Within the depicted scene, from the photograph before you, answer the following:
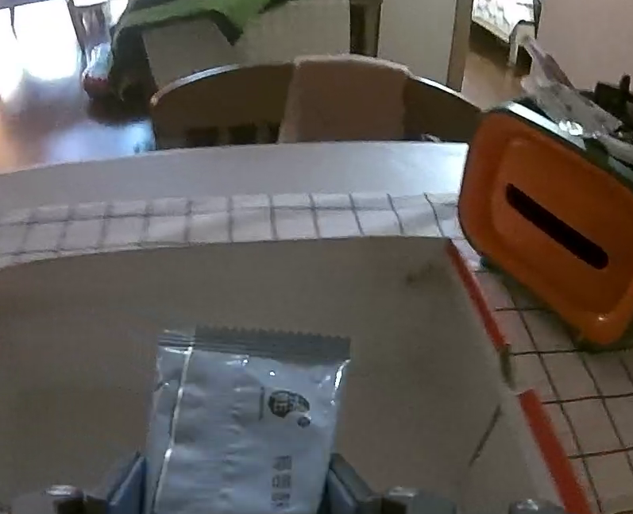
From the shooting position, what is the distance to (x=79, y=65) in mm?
3073

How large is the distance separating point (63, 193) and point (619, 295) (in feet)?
1.679

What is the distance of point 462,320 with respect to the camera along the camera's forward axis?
31.8cm

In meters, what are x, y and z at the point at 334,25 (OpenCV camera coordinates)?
(0.078, -0.782, 1.893)

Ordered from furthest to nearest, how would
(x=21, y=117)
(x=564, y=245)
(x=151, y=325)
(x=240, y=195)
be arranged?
(x=21, y=117)
(x=240, y=195)
(x=564, y=245)
(x=151, y=325)

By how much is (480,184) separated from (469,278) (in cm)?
16.8

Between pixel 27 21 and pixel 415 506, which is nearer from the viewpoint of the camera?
pixel 415 506

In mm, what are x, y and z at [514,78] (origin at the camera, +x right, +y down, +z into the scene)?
(1157, -1045, 3196)

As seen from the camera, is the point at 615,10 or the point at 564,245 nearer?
the point at 564,245

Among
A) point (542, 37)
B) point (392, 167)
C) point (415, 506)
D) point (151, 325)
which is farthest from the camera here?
point (542, 37)

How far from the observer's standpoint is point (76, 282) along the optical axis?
32.0 cm

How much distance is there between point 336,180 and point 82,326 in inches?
12.90

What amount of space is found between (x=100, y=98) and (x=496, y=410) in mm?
2708

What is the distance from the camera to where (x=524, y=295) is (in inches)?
18.63

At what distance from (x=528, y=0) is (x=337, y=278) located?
3.300 meters

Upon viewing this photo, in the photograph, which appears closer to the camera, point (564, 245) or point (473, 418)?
point (473, 418)

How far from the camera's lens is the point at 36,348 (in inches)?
13.13

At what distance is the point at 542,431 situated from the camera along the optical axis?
240 mm

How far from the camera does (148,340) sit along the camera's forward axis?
0.351m

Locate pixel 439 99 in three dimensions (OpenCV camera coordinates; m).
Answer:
(0.166, -0.210, 0.759)

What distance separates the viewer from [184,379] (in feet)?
0.423

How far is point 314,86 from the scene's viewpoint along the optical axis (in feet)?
2.540

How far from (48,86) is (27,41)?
2.946 ft
